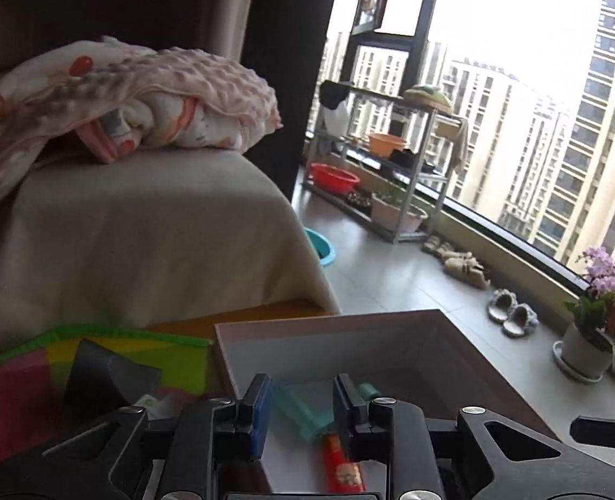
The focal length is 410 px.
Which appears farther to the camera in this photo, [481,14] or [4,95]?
[481,14]

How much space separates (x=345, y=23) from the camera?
9.558 feet

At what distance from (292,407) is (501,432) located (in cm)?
22.2

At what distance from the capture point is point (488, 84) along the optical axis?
7.032ft

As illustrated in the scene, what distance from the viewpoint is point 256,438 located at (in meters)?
0.09

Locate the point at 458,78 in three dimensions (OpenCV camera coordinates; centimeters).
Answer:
(94.6, -108.9, 227.1)

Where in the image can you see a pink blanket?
[126,94]

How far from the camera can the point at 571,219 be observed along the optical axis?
6.149ft

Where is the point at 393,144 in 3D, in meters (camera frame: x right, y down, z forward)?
(0.486, -0.602, 2.220)

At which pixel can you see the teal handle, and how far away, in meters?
(299, 407), 0.276 meters

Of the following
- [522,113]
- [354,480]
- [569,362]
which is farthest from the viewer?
[522,113]

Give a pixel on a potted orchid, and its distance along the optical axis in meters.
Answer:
[608,318], 1.282 meters

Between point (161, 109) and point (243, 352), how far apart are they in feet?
0.72

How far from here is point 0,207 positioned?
0.903 feet

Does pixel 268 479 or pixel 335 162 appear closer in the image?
pixel 268 479

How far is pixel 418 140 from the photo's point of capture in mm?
2158

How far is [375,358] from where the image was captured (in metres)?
0.33

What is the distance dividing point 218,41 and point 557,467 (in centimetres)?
69.0

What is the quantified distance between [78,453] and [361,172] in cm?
279.5

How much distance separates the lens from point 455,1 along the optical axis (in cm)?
217.0
